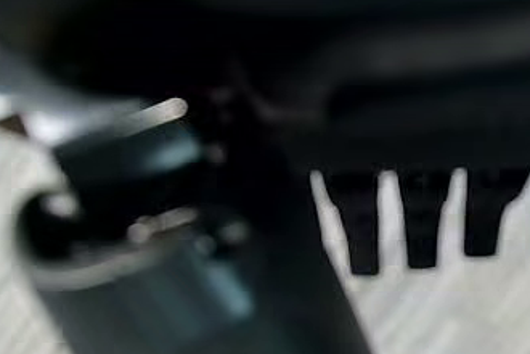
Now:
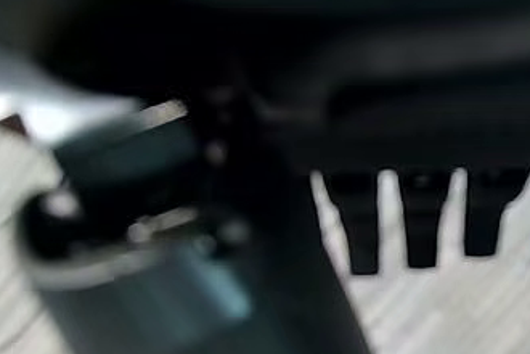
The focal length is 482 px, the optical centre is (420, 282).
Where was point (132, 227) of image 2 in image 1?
on the gripper
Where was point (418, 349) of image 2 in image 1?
out of view
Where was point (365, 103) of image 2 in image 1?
on the gripper
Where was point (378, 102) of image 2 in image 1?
on the gripper
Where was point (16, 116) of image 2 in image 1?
on the gripper
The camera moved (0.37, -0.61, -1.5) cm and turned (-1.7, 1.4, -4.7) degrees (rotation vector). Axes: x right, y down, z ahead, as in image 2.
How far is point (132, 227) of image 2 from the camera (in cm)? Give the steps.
Same point in image 1: it moves with the camera, so can't triangulate
Estimated depth ~ 6.1 cm
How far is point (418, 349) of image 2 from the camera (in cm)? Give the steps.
Same point in image 1: out of view, so can't triangulate
Estimated depth ~ 79.5 cm
